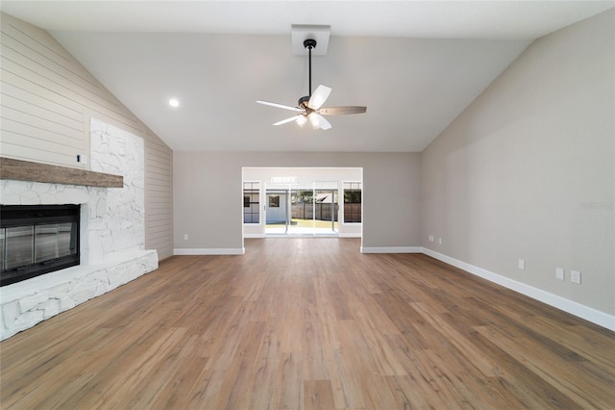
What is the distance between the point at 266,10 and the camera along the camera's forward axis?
251 centimetres

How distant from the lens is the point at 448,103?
13.9 feet

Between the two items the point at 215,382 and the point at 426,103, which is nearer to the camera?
the point at 215,382

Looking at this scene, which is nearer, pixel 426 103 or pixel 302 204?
pixel 426 103

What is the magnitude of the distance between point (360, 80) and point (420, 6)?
138 centimetres

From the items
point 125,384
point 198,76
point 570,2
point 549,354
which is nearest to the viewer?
point 125,384

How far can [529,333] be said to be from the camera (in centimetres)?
227

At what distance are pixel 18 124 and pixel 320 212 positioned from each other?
7.80 metres

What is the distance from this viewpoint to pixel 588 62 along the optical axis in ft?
8.33

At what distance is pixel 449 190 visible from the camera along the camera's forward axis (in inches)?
189

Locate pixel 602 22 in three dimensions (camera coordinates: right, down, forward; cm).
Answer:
(297, -184, 242)

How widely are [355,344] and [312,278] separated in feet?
6.22

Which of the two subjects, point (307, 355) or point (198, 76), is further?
point (198, 76)

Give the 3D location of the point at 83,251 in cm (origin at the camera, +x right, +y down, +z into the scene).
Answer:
(-323, 67, 346)

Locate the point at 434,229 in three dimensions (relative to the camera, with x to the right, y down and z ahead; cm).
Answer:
(285, 55, 537)

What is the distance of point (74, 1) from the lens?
2453mm

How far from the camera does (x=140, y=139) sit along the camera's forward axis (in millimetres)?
4602

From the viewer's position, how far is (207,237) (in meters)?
5.79

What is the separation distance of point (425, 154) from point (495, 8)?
11.6ft

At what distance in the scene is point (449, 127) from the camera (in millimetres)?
4832

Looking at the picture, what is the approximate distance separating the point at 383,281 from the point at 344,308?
1249 millimetres

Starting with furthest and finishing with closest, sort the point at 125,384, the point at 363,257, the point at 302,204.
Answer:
the point at 302,204, the point at 363,257, the point at 125,384

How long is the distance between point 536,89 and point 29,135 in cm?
617
